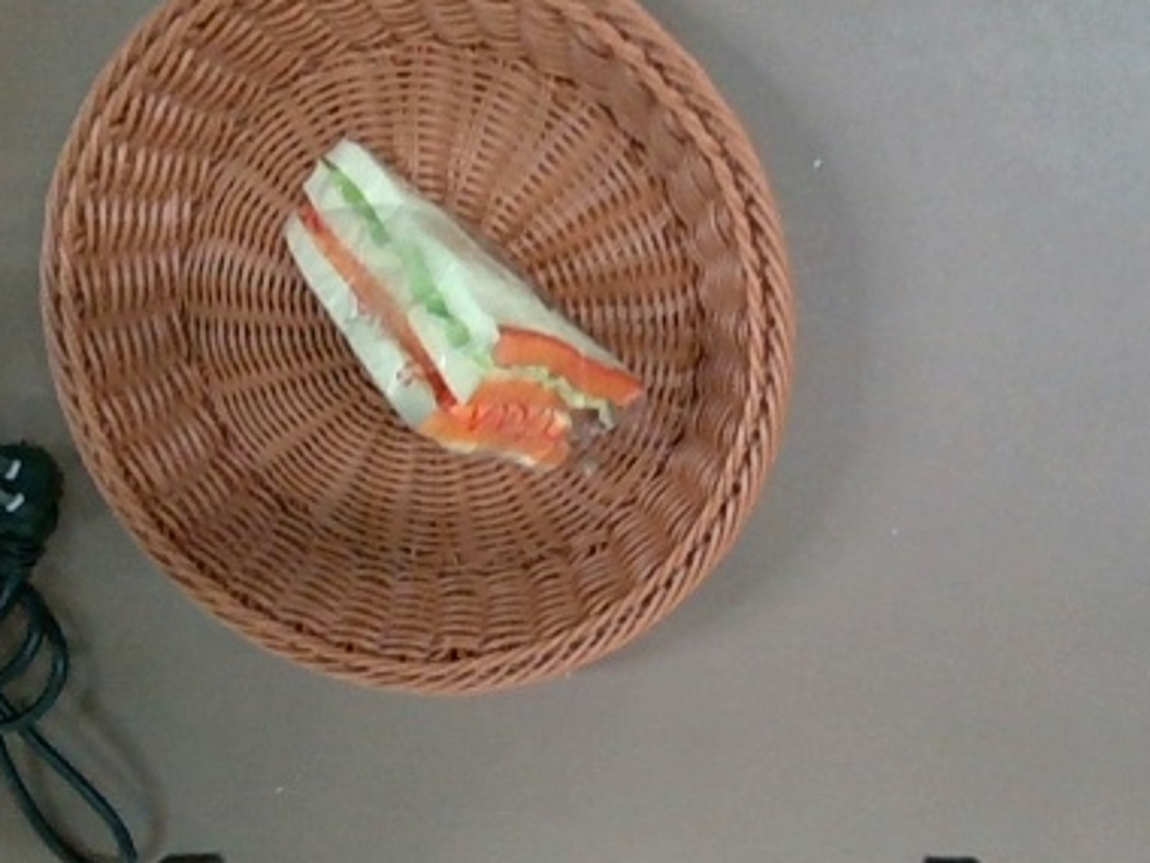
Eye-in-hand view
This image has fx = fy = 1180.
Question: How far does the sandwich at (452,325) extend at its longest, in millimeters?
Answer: Looks like 135 mm.

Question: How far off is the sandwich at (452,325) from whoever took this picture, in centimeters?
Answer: The sandwich at (452,325) sits about 37.9 cm away.

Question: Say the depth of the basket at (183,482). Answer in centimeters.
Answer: Maybe 49.1 cm.

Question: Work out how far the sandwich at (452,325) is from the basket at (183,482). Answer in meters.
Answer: Somewhere around 0.182 m.

